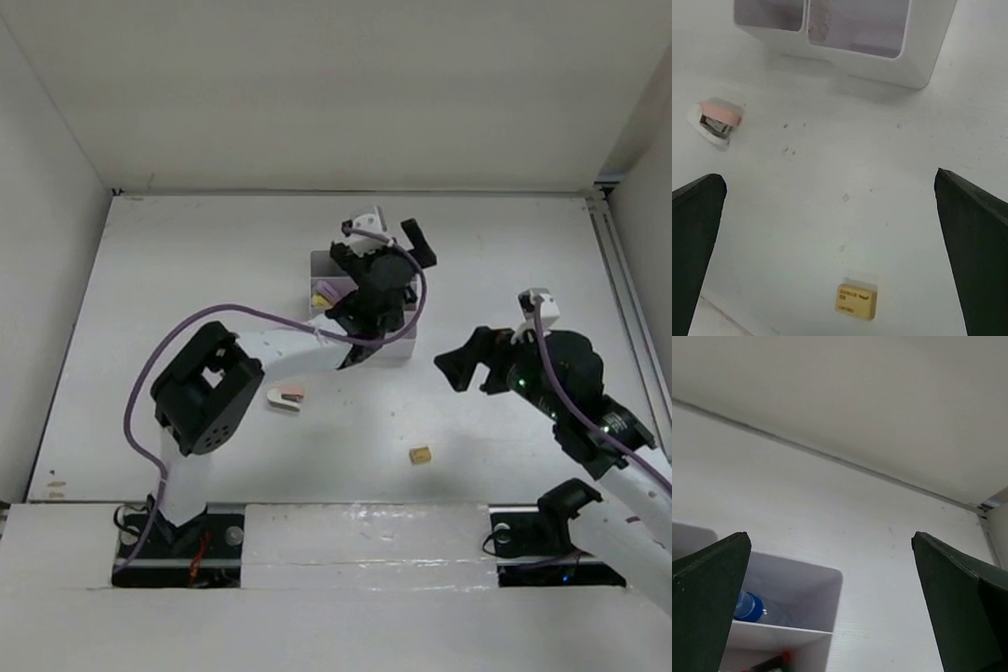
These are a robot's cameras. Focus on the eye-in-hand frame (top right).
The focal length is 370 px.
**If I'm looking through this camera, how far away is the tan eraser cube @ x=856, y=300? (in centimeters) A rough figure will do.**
31 centimeters.

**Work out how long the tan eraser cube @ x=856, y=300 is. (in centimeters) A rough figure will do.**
3 centimeters.

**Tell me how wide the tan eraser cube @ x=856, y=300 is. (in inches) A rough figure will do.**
1 inch.

